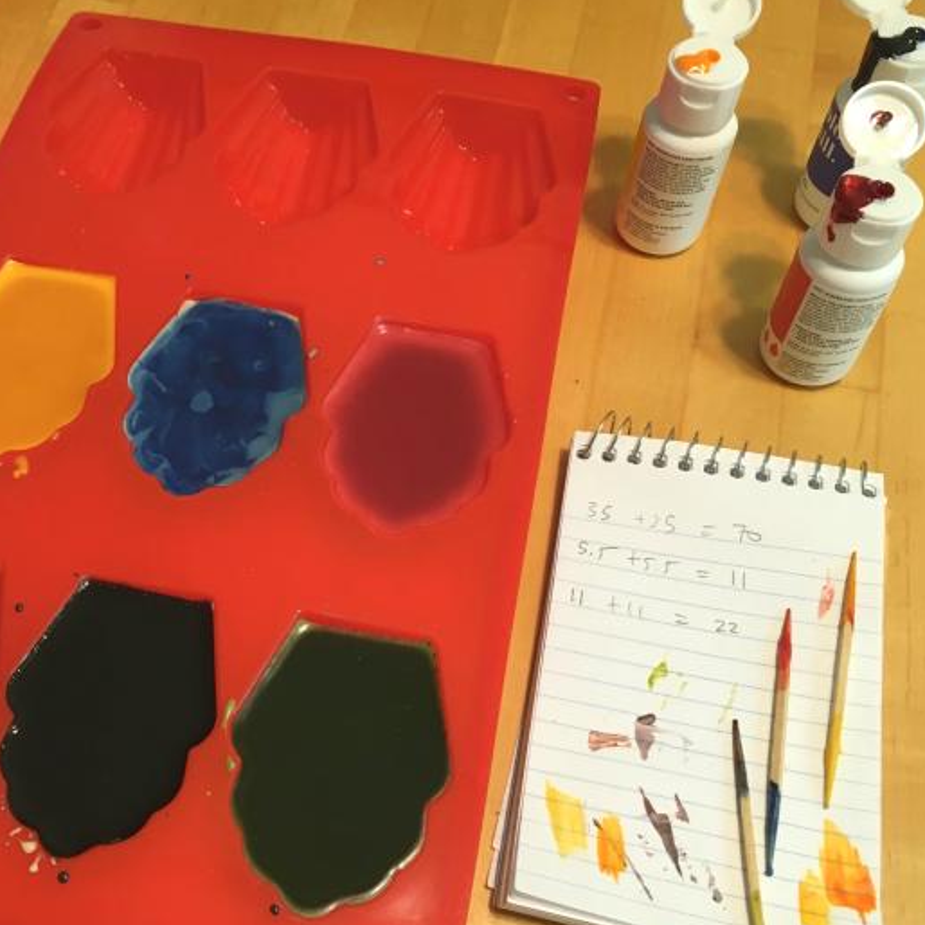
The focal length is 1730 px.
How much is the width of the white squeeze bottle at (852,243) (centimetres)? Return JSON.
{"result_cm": 2.3}
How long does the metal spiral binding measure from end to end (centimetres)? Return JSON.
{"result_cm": 7.1}
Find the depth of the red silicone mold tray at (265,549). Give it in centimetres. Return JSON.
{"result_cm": 41.3}
